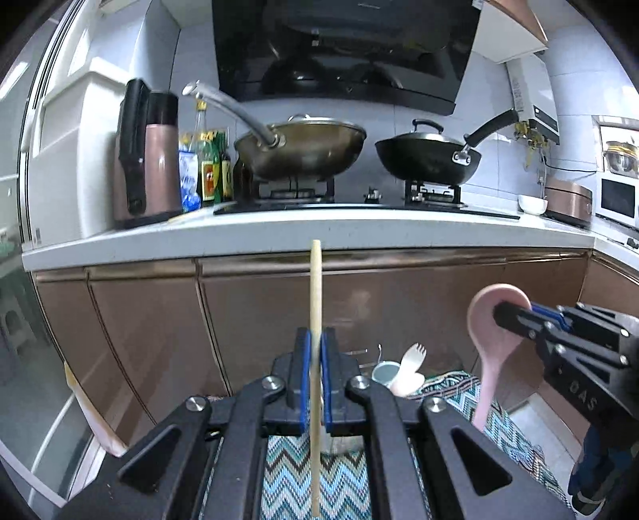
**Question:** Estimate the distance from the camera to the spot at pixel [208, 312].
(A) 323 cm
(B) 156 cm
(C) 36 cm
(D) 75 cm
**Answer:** (C)

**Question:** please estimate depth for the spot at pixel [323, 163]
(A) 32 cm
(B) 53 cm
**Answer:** (B)

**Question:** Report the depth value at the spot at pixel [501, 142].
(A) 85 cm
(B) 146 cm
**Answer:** (A)

